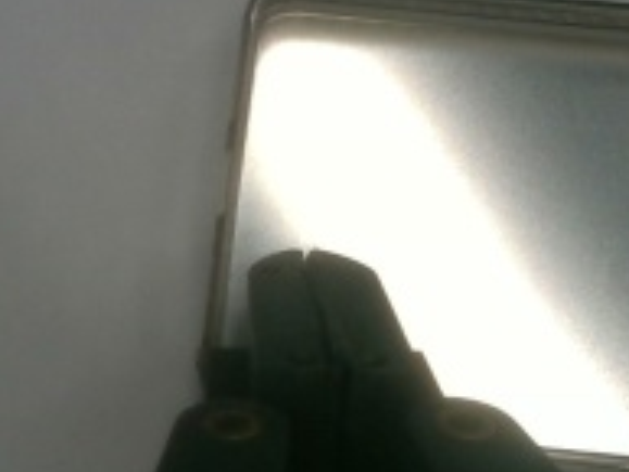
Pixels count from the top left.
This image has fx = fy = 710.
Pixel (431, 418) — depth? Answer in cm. Estimated at 7.1 cm.
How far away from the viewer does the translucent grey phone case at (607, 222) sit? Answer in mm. It's about 129 mm away.
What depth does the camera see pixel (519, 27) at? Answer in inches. About 5.4 in.
